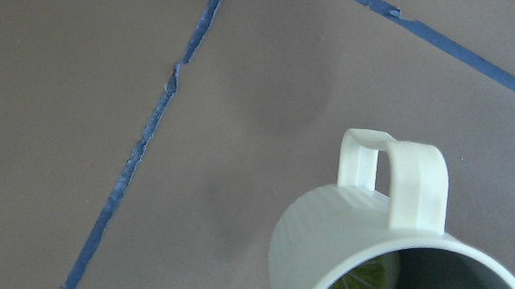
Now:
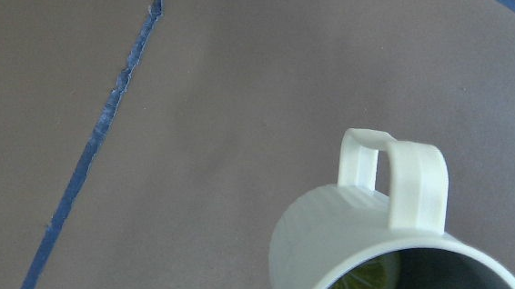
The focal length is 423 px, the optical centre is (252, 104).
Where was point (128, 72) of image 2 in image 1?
[144, 144]
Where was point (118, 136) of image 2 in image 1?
[133, 203]
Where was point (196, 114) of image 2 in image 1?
[206, 183]
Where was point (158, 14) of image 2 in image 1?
[174, 92]
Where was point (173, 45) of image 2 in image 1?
[186, 120]
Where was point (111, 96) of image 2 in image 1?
[126, 166]
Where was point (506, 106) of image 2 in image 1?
[502, 175]
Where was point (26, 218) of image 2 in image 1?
[42, 280]
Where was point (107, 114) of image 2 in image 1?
[123, 183]
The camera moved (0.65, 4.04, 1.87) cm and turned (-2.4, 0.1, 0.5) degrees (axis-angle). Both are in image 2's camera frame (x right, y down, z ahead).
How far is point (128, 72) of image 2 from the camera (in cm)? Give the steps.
Match in image 1: (144, 144)
Lens distortion: small
With the camera's turn undone = (144, 144) rotated by (2.4, -0.1, -0.5) degrees = (144, 127)
Parallax in y = 127 - 72 = 55 px
Pixels from centre = 127 - 104 = 23 px
Depth = (focal length · move down - pixels from centre · move ahead) / parallax = (423 · 4.04 - 23 · 1.87) / 55 = (1708.92 - 43.01) / 55 = 1665.91 / 55 = 30.3 cm
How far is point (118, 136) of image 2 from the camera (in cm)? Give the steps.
Match in image 1: (133, 203)
Lens distortion: small
With the camera's turn undone = (133, 203) rotated by (2.4, -0.1, -0.5) degrees = (134, 186)
Parallax in y = 186 - 136 = 50 px
Pixels from centre = 186 - 104 = 82 px
Depth = (focal length · move down - pixels from centre · move ahead) / parallax = (423 · 4.04 - 82 · 1.87) / 50 = (1708.92 - 153.34) / 50 = 1555.58 / 50 = 31.1 cm
